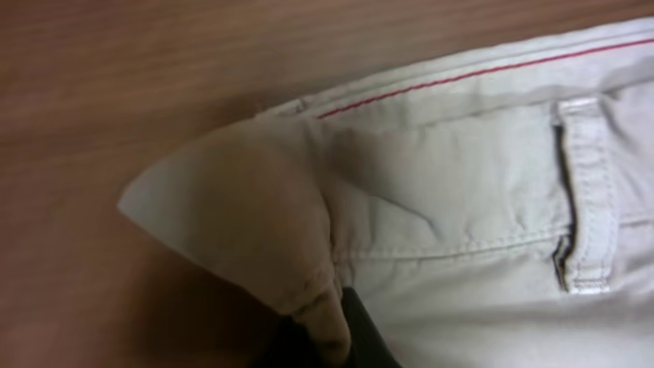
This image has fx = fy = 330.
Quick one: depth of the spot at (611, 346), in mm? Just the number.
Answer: 106
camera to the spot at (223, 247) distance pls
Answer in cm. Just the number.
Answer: 10.5
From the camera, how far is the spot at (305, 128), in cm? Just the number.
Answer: 10.5
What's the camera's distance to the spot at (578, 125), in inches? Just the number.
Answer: 4.2
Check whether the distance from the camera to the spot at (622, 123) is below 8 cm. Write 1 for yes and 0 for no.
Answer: 0
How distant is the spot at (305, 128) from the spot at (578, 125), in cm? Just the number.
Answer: 8.9
